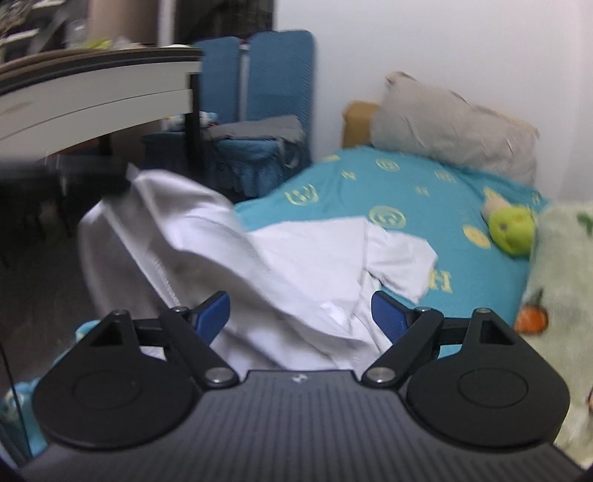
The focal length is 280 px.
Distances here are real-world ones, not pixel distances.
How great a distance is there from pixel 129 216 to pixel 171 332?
94 millimetres

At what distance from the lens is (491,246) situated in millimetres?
475

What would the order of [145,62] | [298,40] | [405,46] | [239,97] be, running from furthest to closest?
[239,97], [298,40], [405,46], [145,62]

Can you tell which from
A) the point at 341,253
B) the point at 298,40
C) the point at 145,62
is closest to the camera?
the point at 341,253

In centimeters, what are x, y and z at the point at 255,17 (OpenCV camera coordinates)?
(-25.4, -117.7, 118.0)

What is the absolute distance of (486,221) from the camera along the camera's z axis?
1.811 feet

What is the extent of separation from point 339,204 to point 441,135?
589 mm

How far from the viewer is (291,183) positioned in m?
0.701

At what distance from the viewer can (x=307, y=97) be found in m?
1.198

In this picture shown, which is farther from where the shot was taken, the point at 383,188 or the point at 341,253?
the point at 383,188

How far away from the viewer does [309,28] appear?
1.066 metres

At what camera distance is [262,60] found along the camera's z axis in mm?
1176

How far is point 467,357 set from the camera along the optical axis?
0.189 feet

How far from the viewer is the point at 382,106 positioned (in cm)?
98.3

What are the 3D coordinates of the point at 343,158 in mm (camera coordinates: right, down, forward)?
(138, -238, 888)

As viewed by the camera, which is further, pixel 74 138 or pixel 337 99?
pixel 337 99

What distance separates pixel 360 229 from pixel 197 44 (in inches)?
59.90

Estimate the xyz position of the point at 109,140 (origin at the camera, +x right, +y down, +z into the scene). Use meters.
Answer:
(-0.966, -0.448, 1.086)

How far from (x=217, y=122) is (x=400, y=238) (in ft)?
4.143

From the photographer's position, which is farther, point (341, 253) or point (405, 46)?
point (405, 46)

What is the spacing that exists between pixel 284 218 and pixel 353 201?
16.7 centimetres

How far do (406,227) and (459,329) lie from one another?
456 millimetres

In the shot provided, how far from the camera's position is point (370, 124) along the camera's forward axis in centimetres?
103.4
